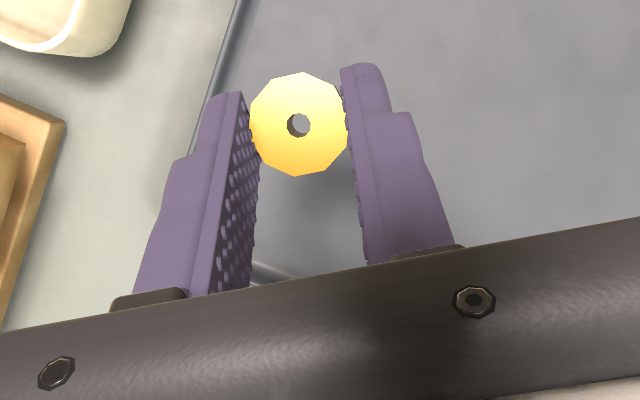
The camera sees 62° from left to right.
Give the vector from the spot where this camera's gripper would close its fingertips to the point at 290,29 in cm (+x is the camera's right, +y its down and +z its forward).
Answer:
(-0.8, -5.6, 10.4)

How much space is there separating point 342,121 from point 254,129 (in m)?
0.024

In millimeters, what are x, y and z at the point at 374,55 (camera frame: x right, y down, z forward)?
(26, -69, 255)

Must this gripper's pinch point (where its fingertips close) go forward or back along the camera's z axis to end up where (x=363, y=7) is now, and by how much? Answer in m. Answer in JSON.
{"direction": "forward", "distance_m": 0.100}

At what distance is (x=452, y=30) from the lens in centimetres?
25.0

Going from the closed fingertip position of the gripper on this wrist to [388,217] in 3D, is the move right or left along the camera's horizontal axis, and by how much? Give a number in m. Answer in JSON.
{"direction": "right", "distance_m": 0.018}

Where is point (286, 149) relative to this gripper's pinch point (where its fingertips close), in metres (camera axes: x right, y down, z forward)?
(-0.003, 0.012, -0.005)

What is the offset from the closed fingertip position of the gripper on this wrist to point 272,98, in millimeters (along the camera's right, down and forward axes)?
(-7, -2, -7)

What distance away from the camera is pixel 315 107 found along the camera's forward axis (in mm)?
143

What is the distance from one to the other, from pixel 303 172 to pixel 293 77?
1.00 inches

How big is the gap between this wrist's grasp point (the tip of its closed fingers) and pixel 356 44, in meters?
0.117

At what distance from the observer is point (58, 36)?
216 millimetres

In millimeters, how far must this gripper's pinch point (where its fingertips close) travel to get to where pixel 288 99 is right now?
8

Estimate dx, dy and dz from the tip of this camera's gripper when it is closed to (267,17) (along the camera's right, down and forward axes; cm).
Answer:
(-1.9, -6.1, 10.3)

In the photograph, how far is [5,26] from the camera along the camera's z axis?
0.785ft

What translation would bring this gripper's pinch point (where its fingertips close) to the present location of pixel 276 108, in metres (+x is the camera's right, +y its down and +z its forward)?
(-0.006, 0.001, -0.007)

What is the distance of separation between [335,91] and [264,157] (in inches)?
1.03

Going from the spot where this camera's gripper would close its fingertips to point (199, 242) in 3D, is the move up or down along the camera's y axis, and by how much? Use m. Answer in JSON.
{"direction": "down", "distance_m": 0.033}

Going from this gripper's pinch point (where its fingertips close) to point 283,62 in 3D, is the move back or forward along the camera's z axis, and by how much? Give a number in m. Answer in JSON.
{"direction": "forward", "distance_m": 0.107}

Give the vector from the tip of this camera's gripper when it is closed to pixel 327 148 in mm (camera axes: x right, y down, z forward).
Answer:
(8, 11, -6)
